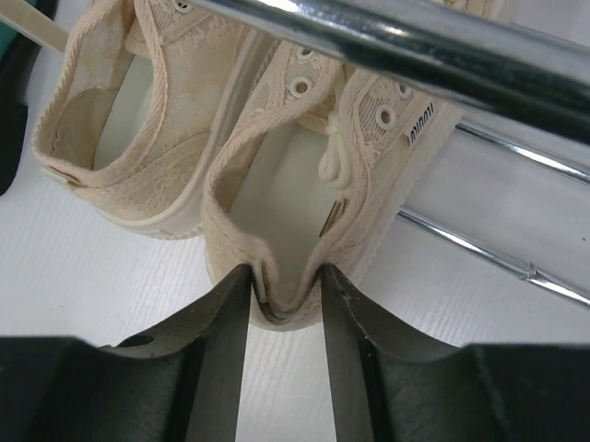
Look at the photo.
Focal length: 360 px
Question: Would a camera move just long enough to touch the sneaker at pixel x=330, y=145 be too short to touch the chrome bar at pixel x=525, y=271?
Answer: Yes.

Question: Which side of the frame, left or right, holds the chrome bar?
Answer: Right.

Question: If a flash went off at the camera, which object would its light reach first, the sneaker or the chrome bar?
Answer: The sneaker.

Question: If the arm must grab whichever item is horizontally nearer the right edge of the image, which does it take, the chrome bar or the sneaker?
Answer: The chrome bar.

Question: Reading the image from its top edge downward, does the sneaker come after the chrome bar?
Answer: No.

